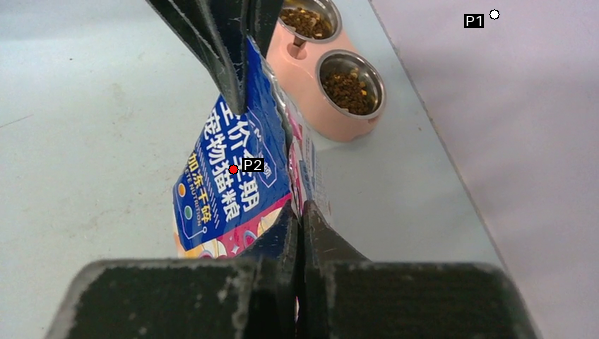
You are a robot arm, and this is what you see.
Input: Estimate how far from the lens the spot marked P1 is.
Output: 50.3 centimetres
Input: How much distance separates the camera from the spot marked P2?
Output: 20.5 centimetres
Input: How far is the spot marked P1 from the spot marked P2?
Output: 54.1 centimetres
